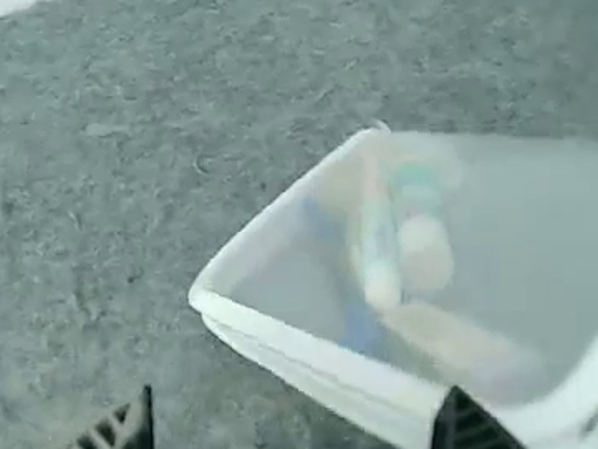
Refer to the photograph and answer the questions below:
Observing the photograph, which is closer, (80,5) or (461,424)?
(461,424)

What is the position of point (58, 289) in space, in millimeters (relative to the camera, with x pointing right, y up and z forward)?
(-110, -29, 333)

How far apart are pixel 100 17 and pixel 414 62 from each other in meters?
0.182

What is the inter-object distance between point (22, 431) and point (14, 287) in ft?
0.237

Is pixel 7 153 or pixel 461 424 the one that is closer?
pixel 461 424

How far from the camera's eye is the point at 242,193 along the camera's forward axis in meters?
0.350

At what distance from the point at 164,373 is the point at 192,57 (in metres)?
0.183

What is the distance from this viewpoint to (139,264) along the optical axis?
1.097 ft

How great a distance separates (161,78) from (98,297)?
13.3 cm

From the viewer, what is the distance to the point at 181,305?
1.048 ft

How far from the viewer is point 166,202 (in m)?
0.353

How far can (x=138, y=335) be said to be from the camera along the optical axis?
1.027 feet

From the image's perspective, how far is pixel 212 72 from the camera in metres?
0.398

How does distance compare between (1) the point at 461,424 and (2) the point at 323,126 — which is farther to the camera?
(2) the point at 323,126

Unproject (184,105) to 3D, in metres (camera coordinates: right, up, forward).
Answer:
(-0.059, 0.061, 0.388)

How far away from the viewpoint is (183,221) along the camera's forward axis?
0.345 meters

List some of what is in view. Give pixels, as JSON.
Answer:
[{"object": "see-through mesh pouch", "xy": [497, 269]}]

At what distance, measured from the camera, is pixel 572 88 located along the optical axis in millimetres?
355
